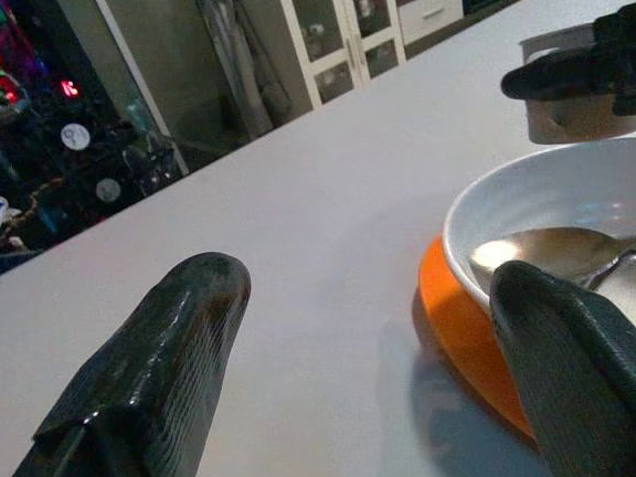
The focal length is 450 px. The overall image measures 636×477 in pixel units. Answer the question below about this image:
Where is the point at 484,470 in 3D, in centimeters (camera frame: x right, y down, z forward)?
(7.0, 9.8, 18.7)

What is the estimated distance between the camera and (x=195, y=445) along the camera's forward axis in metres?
0.077

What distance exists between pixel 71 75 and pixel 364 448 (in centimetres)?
104.6

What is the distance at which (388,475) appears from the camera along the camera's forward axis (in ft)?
0.658

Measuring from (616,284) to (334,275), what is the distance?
178mm

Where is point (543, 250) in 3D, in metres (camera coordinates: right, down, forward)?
(0.115, 0.006, 0.226)

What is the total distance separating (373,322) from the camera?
0.913 feet

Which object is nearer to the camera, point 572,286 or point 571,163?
point 572,286

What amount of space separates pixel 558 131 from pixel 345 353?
7.43 inches

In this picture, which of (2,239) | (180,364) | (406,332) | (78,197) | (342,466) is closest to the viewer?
(180,364)

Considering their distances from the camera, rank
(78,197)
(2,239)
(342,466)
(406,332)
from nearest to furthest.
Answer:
(342,466), (406,332), (2,239), (78,197)

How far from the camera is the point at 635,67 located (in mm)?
222

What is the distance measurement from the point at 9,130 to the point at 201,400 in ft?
3.244

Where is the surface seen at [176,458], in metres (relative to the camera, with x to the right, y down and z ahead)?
(-0.021, 0.033, 0.068)

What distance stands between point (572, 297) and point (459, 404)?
16.2 cm

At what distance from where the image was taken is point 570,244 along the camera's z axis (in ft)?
0.738

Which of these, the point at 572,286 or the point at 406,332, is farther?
the point at 406,332

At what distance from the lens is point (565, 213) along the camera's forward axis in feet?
0.802

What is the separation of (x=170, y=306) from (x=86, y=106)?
945 millimetres

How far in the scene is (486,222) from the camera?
0.800 ft

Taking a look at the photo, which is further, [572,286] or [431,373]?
[431,373]

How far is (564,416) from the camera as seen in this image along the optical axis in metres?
0.071

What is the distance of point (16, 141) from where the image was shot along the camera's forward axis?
869 mm
